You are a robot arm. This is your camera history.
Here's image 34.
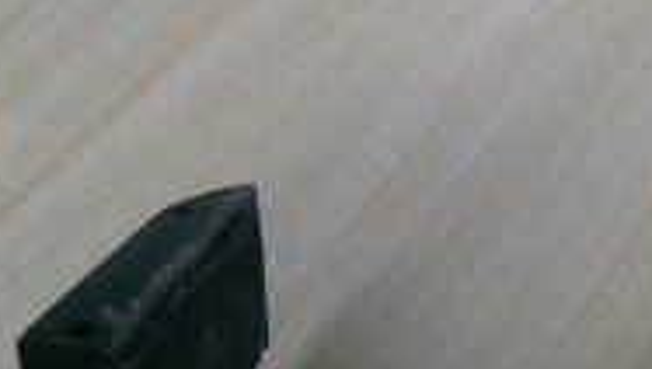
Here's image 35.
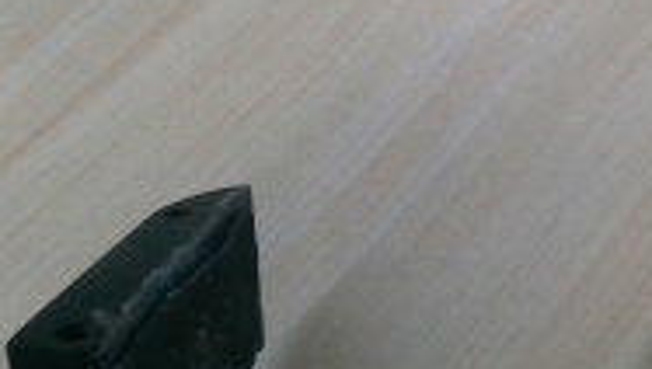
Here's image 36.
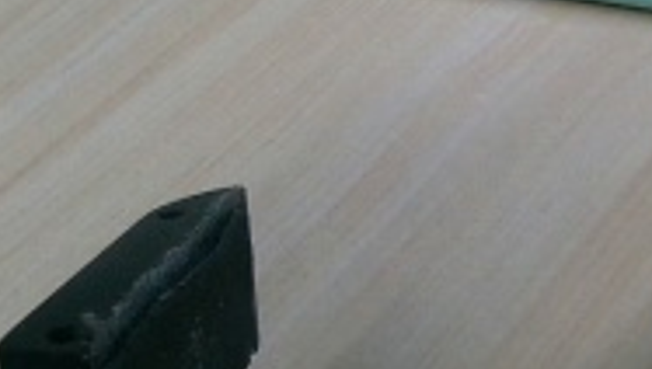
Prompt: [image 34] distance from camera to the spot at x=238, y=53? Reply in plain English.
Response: Seen from the camera, the spot at x=238, y=53 lies at a depth of 14.4cm.

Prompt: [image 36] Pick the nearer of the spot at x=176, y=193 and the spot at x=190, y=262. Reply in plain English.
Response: The spot at x=176, y=193 and the spot at x=190, y=262 differ in depth, and the closer of them is the spot at x=190, y=262.

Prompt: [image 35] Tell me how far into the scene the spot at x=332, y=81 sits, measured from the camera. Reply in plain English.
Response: The depth of the spot at x=332, y=81 is 13.3cm.

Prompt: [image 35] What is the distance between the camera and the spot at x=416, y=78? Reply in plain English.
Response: The z-distance from the camera to the spot at x=416, y=78 is 13.1cm.

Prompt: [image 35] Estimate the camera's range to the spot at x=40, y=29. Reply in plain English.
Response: The spot at x=40, y=29 appears at a camera distance of 14.7cm.

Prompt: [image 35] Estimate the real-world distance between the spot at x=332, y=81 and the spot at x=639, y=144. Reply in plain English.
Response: The estimated distance from the spot at x=639, y=144 to the spot at x=332, y=81 is 5.4cm.

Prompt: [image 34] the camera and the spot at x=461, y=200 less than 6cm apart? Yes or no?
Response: no

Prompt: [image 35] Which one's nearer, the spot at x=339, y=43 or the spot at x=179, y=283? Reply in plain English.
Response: Of the spot at x=339, y=43 and the spot at x=179, y=283, the shallower in depth is the spot at x=179, y=283.

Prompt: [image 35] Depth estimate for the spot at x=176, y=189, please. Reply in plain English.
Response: The estimated depth of the spot at x=176, y=189 from the camera is 12.9cm.

